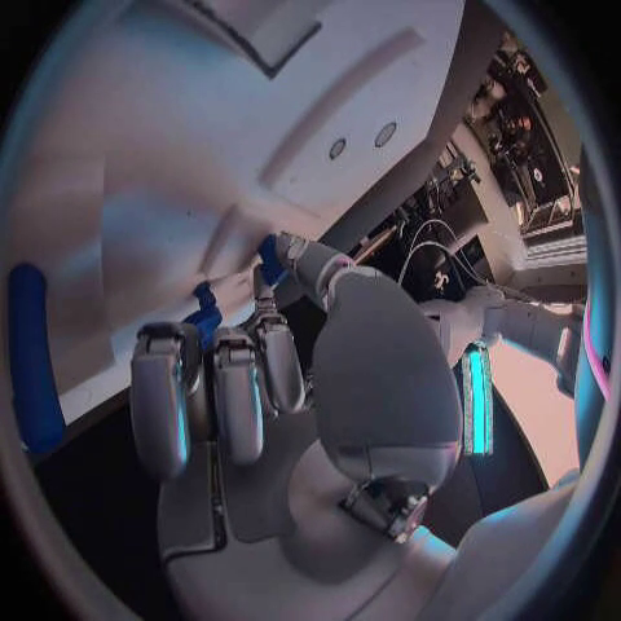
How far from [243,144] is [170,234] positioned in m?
0.047

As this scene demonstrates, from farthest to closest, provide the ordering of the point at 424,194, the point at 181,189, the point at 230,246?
the point at 424,194, the point at 230,246, the point at 181,189

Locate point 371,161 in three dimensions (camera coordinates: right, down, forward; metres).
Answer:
(0.058, -0.104, 0.125)

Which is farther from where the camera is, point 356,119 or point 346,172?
point 346,172

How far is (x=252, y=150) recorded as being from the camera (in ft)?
0.207

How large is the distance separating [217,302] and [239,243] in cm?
8.3

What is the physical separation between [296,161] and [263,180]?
1.9cm

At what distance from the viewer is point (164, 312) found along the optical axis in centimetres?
10.6

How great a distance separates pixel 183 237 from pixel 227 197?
2.7 cm

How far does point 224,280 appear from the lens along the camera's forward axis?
0.474 feet

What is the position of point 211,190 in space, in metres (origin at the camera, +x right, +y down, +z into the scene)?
(-0.042, -0.043, 0.065)

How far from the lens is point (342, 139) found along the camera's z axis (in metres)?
0.080

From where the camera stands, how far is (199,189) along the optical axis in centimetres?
6.0

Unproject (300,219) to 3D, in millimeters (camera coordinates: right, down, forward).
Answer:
(-4, -63, 143)

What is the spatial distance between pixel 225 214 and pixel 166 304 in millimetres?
70

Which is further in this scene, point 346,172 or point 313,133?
point 346,172

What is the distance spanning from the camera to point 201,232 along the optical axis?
0.080m

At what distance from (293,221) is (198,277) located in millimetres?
81

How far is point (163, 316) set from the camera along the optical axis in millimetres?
108

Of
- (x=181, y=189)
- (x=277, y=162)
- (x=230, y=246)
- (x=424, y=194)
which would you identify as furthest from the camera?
(x=424, y=194)

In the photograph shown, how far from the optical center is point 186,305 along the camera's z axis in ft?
0.416

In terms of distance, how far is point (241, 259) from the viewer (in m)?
0.125

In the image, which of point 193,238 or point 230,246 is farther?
point 230,246
